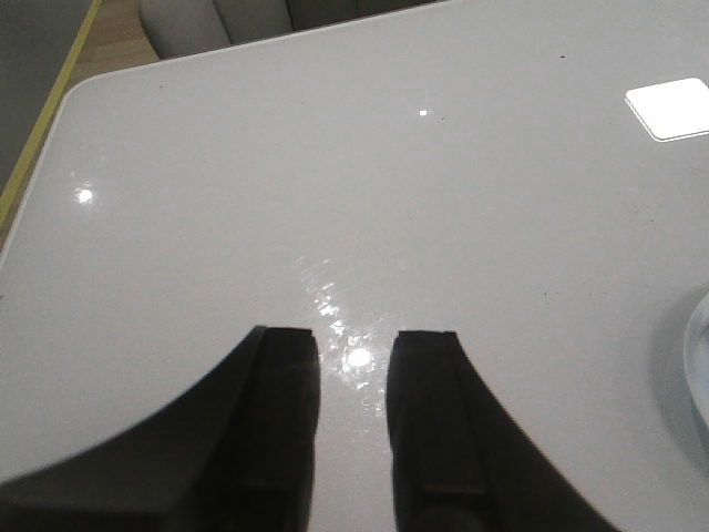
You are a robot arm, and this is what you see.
the surface at column 533, row 89 distance to camera: 58.4cm
viewer distance to the surface at column 603, row 319: 40.0cm
the surface at column 589, row 263 vs the surface at column 644, row 59 farther: The surface at column 644, row 59
sensor-to-surface at column 137, row 227 distance: 54.5cm
depth at the surface at column 484, row 81: 60.7cm
range to the surface at column 309, row 114: 62.1cm
the surface at column 533, row 89 ↔ the surface at column 309, row 114 distance: 24.6cm
